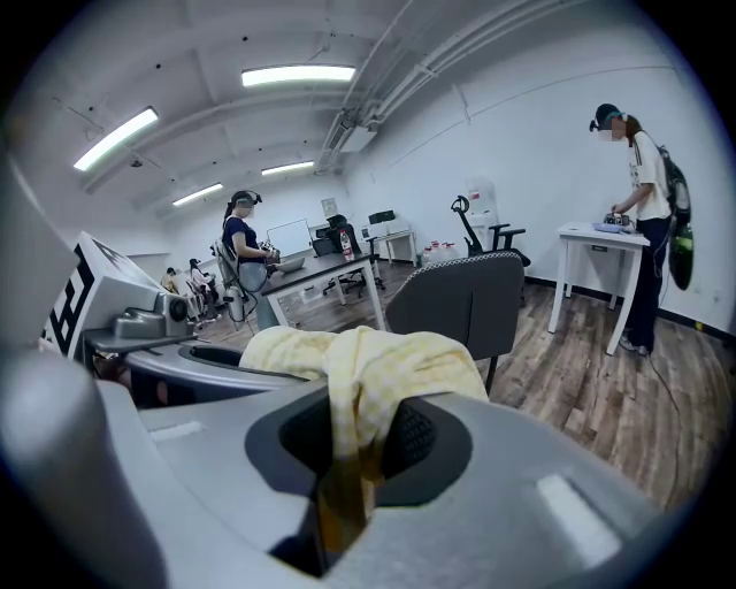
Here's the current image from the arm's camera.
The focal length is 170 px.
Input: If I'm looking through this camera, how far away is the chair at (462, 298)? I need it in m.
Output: roughly 0.388 metres
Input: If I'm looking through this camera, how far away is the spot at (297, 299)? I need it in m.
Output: roughly 3.156 metres
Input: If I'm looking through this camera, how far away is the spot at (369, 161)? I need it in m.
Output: roughly 3.527 metres
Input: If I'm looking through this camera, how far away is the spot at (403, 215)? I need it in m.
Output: roughly 3.291 metres
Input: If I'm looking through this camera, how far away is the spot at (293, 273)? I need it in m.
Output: roughly 1.357 metres
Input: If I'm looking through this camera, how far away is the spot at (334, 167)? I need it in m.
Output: roughly 4.487 metres
